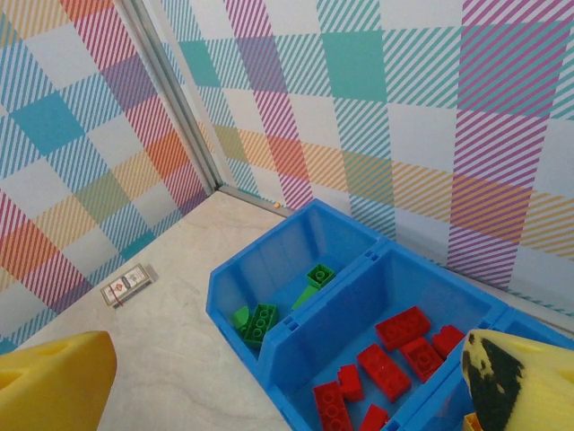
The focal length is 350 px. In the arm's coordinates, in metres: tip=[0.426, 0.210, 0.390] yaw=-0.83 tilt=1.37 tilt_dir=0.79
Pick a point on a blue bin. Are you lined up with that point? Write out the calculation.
Blue bin: pixel (443, 412)
Where the gripper would land if lowered vertically: below the picture
Offset right in the picture ≈ 0.084 m
Offset up in the picture ≈ 0.091 m
Picture right, in the arm's axes = (cos(yaw), sin(yaw)) = (cos(-0.83), sin(-0.83)) = (0.675, -0.738)
Picture up, in the arm's axes = (-sin(yaw), cos(yaw)) = (0.738, 0.675)
Move = offset right × picture right + offset up × picture up = 0.084 × (0.675, -0.738) + 0.091 × (0.738, 0.675) = (0.124, -0.001) m
Target = tip + move = (0.426, 0.210) + (0.124, -0.001) = (0.550, 0.209) m
Distance to move = √(0.124² + (-0.001)²) = 0.124 m
Lined up (within 0.02 m)? 0.124 ≥ 0.02, so no
